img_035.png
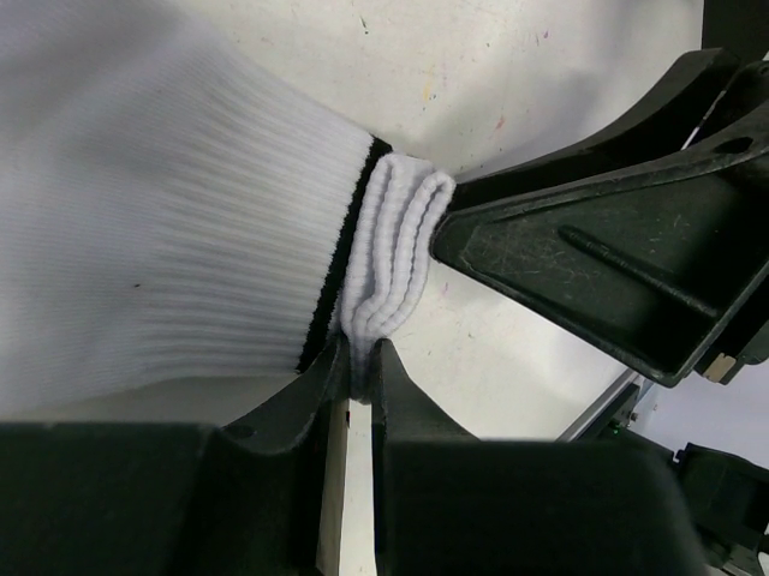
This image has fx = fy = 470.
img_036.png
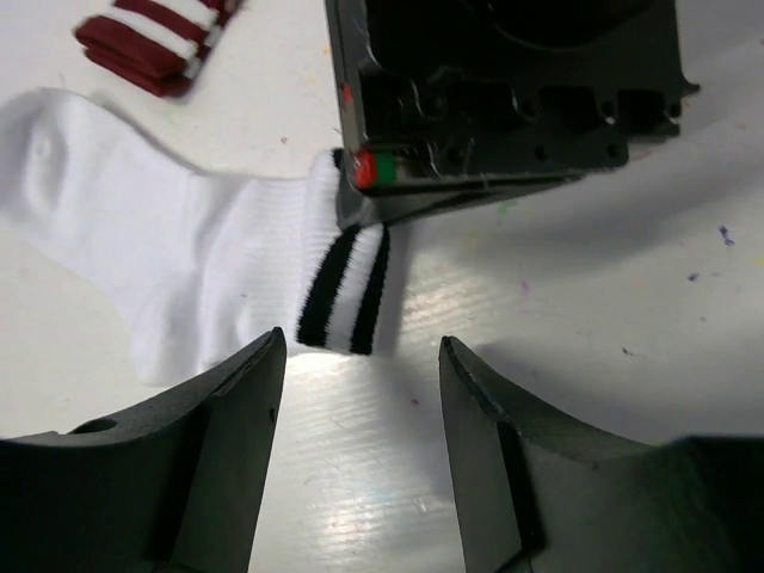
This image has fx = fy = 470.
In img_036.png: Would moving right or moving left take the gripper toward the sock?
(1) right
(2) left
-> (2) left
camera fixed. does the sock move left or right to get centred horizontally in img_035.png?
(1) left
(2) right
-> (2) right
